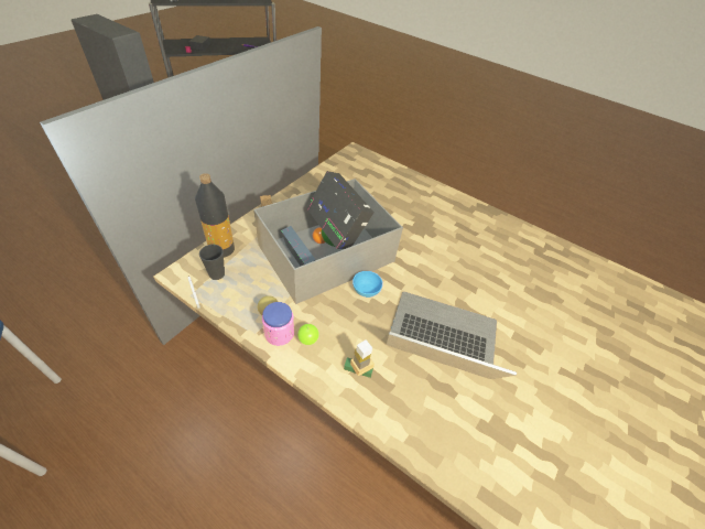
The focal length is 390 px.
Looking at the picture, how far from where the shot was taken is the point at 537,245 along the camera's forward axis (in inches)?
60.60

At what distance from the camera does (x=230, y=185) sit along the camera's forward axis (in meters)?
1.69

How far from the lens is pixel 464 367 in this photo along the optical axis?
108.9cm

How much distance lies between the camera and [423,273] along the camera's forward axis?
4.544 feet

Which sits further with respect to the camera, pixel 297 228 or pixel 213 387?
pixel 213 387

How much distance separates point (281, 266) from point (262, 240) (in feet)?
0.50

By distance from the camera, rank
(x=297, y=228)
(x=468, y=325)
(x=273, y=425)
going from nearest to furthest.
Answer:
(x=468, y=325)
(x=297, y=228)
(x=273, y=425)

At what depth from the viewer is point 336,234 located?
4.078ft

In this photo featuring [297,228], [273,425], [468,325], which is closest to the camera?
[468,325]

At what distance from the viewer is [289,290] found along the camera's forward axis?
4.123ft

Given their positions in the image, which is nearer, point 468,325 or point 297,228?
point 468,325

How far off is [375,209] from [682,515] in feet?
3.84

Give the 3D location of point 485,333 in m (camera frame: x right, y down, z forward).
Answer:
(0.420, 0.218, 1.223)

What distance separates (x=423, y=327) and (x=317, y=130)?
50.41 inches

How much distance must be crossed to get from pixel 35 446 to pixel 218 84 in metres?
1.56

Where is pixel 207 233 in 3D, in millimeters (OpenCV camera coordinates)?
(-476, -103, 1269)

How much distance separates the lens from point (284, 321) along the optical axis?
1074mm

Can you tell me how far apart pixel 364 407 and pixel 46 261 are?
2049 mm

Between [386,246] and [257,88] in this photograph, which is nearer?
[386,246]

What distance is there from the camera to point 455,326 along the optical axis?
1.23 meters

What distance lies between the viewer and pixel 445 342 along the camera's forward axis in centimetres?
118.8

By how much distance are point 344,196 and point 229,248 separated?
451 mm

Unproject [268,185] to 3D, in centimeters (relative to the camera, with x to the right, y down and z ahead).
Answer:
(-41.7, -38.9, 190.9)
